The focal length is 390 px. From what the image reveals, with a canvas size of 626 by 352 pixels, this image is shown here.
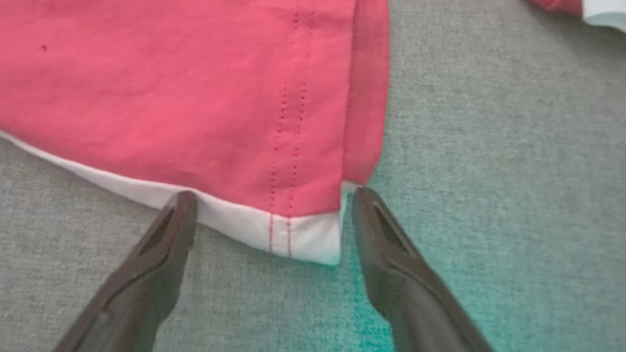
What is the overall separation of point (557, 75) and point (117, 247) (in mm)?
156

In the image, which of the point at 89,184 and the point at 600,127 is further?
the point at 600,127

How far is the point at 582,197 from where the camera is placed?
125mm

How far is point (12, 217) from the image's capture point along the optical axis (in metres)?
0.098

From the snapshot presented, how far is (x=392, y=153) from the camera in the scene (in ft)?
0.400

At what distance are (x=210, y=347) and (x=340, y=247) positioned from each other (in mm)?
42

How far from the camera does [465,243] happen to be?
0.114m

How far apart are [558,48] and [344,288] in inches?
4.77

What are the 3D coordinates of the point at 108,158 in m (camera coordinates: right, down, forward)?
(-0.057, -0.005, 0.102)

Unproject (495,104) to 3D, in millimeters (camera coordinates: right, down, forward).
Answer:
(60, -24, 135)

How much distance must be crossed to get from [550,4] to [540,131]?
0.049 m

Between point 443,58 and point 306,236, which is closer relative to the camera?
point 306,236

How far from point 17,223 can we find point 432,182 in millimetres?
119

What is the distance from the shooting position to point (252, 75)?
115 mm

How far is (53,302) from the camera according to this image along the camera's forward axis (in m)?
0.093

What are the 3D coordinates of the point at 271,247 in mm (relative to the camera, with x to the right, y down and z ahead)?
(-11, 19, 103)

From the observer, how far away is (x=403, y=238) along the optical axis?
9.0 cm

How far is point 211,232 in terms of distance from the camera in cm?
10.5

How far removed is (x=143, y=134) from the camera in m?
0.105

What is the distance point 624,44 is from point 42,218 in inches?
8.21

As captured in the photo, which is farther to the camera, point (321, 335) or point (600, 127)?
point (600, 127)
